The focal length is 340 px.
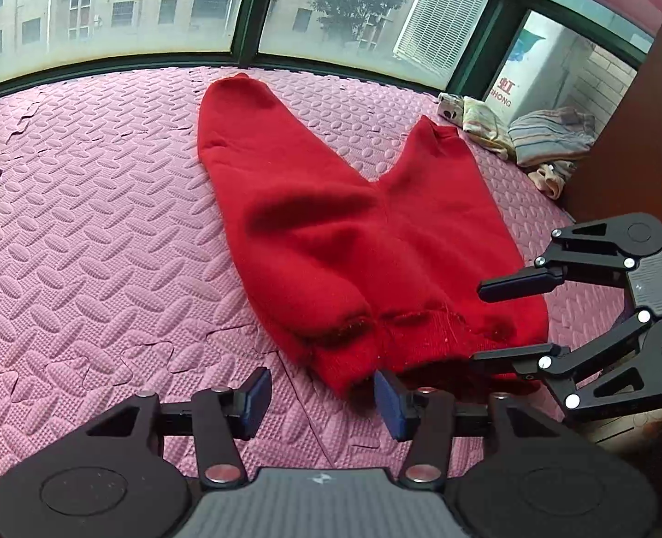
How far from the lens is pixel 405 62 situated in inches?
30.70

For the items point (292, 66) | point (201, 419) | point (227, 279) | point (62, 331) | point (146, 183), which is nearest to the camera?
point (201, 419)

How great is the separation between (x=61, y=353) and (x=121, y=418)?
139mm

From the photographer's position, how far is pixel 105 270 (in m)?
0.211

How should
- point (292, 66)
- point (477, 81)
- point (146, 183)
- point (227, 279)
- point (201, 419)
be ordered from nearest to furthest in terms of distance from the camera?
point (201, 419), point (227, 279), point (146, 183), point (292, 66), point (477, 81)

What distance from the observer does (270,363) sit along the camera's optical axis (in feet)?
0.666

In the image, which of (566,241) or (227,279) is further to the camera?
(227,279)

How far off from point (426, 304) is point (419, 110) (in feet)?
1.993

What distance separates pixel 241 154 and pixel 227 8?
0.481m

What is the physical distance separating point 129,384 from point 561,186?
2.420 feet

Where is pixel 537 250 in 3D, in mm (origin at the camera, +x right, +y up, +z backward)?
(284, 30, -410)

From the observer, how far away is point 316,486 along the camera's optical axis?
0.170 ft

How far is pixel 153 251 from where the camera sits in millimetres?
235

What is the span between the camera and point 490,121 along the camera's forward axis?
0.661 meters

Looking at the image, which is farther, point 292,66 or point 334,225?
point 292,66

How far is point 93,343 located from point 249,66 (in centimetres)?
63.5

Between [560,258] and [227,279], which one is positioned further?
[227,279]

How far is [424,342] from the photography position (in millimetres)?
197

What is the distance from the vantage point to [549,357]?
0.491 ft

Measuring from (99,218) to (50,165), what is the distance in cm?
13.4

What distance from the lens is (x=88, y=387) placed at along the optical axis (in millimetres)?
155

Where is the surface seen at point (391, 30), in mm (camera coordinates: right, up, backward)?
(151, 597, -692)

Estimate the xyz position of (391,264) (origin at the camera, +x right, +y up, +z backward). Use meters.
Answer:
(0.042, 0.003, -0.235)
